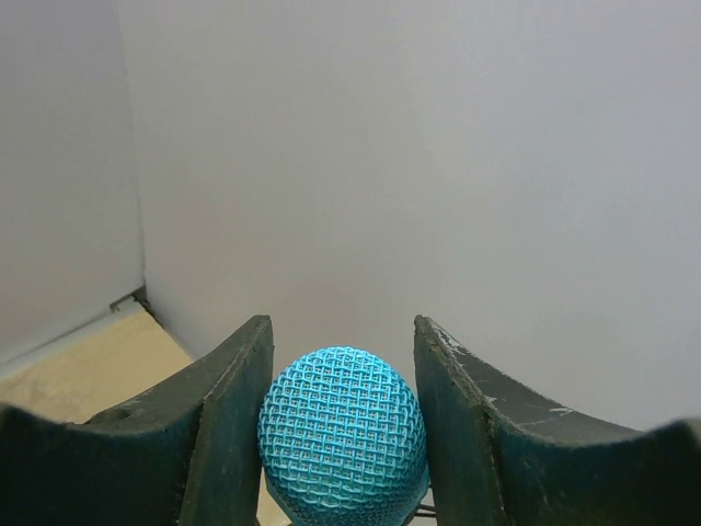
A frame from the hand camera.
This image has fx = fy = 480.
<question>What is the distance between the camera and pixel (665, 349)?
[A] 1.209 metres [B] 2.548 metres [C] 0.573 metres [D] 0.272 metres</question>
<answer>[D]</answer>
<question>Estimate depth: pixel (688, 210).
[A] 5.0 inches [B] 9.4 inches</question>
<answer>[B]</answer>
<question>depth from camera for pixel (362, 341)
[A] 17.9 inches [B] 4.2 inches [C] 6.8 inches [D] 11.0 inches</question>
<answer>[A]</answer>
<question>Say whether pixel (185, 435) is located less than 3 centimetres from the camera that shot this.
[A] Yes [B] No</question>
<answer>[B]</answer>
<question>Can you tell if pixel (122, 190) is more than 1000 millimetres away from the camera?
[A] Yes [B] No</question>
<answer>[B]</answer>
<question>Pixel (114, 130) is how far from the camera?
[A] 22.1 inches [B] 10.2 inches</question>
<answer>[A]</answer>
